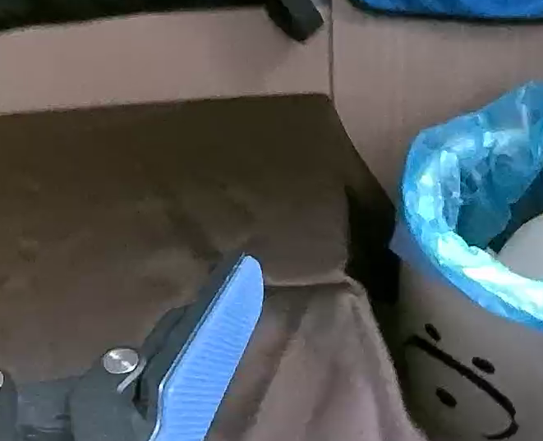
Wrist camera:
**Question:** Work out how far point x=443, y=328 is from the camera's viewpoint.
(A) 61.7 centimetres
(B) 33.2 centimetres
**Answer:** B

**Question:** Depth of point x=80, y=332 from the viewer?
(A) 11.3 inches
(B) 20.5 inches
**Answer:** A

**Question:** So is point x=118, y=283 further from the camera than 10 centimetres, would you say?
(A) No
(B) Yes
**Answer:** B

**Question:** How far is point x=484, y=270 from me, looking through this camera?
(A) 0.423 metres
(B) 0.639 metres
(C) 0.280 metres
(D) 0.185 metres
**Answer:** C

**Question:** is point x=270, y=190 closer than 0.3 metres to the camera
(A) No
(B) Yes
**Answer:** A

